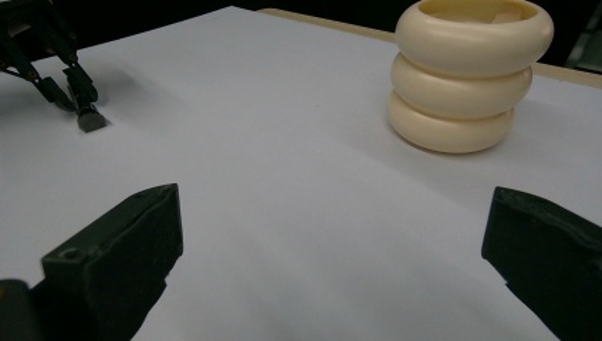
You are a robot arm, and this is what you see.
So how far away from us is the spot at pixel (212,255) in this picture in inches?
7.7 in.

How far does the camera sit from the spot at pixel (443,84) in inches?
8.4 in.

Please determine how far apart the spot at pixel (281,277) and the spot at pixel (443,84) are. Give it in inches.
6.6 in.

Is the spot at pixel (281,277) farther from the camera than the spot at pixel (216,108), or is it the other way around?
The spot at pixel (216,108).

